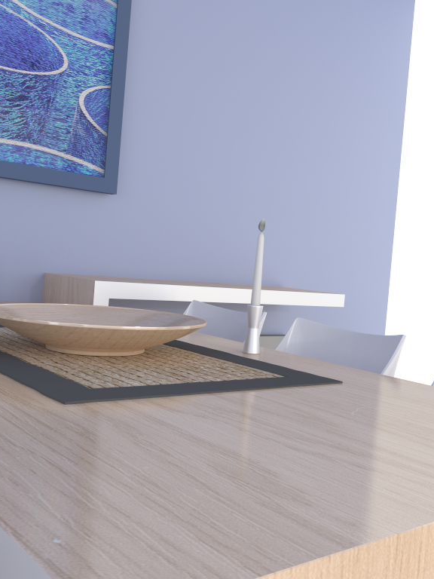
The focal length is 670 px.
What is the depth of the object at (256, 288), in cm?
171.6
